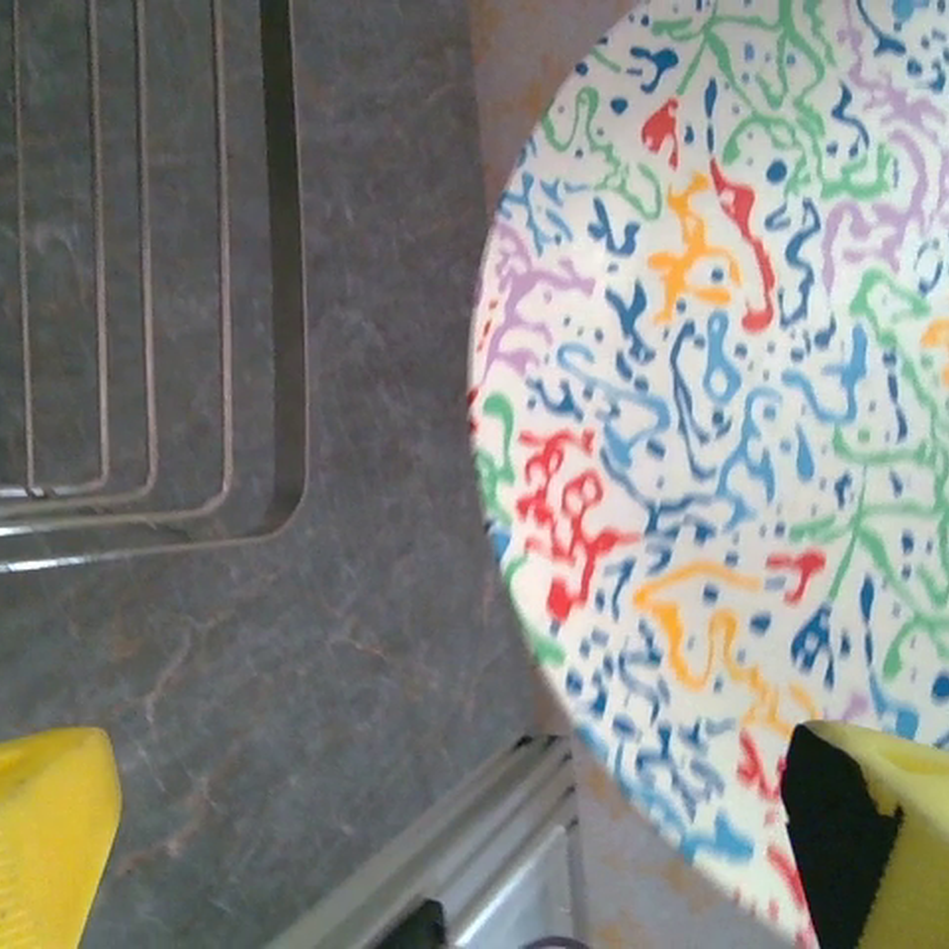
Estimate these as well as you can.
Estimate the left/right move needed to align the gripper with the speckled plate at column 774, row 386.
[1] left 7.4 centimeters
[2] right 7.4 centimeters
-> [2] right 7.4 centimeters
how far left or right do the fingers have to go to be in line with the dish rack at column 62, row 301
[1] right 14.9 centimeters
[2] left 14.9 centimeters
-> [2] left 14.9 centimeters
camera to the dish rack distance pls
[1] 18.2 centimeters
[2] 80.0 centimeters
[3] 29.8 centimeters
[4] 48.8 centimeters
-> [3] 29.8 centimeters
